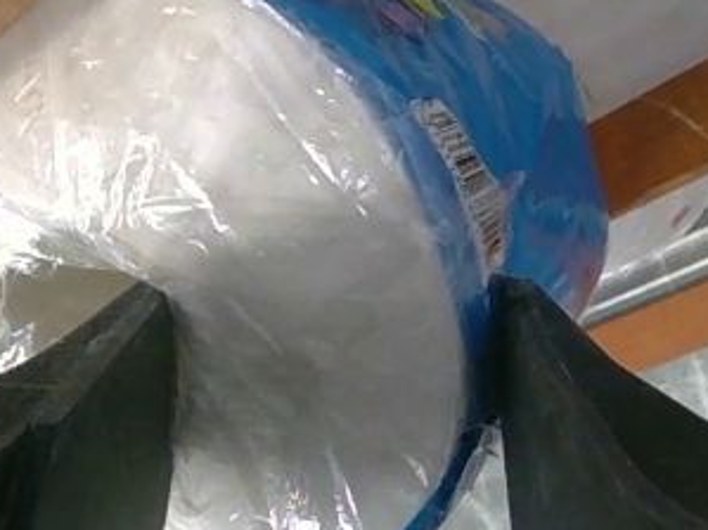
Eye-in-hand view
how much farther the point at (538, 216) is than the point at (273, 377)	27mm.
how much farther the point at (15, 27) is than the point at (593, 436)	47mm.
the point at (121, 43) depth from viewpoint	129mm.
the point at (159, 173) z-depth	133mm.
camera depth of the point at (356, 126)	122mm.
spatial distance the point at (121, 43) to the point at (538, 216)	71mm.
